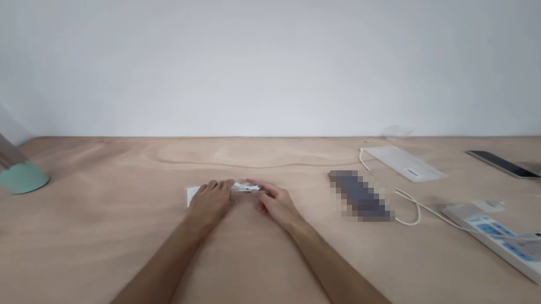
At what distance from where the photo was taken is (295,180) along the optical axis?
530 mm

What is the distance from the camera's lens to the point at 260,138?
701 mm

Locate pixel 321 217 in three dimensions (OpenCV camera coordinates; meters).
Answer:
(0.105, 0.185, 0.440)

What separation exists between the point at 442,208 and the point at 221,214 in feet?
1.772

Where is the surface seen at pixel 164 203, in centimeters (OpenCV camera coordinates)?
(-23.5, 14.7, 39.0)

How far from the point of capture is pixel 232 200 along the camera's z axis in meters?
0.429

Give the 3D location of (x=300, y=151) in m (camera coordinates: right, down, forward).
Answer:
(0.100, -0.005, 0.663)

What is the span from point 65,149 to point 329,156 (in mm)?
866

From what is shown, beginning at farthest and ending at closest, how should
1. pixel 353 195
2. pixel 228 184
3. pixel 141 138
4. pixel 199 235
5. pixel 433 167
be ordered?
pixel 433 167 → pixel 141 138 → pixel 353 195 → pixel 228 184 → pixel 199 235

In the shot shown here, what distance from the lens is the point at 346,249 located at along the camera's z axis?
15.21 inches

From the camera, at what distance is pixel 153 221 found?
1.157 feet

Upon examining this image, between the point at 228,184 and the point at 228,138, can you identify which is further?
the point at 228,138

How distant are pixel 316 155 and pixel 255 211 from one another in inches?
13.08

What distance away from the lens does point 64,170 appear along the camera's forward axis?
42.8cm

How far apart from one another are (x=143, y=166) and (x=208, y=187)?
249 mm

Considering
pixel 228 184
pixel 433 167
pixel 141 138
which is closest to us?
pixel 228 184

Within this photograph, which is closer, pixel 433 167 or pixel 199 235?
pixel 199 235

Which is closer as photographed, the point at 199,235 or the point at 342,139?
the point at 199,235

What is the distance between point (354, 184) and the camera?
525mm

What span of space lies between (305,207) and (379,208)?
0.169 m

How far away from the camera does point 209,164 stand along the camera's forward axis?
53.1cm

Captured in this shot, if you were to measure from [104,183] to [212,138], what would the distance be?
0.357m

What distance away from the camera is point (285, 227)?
0.368 m
